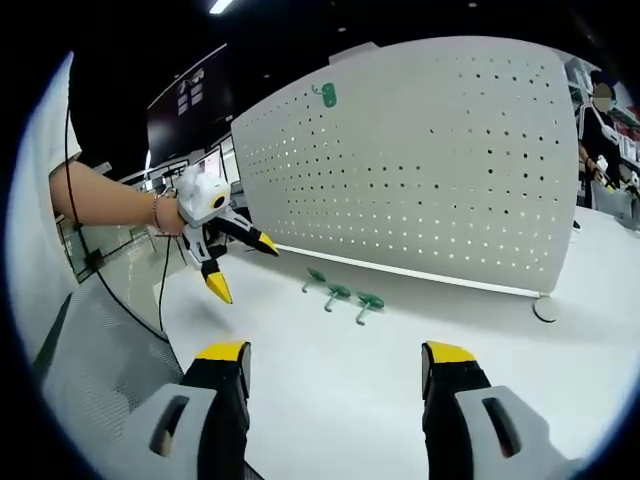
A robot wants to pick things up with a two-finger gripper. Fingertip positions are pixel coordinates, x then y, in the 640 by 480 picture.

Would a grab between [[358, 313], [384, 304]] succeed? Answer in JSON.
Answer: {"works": false, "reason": "slips"}

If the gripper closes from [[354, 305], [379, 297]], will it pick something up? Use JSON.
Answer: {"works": true}

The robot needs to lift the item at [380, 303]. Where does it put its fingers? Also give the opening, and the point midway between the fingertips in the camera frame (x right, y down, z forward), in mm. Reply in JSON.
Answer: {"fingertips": [[353, 311], [387, 296]], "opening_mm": 57, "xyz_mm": [56, 84, 294]}

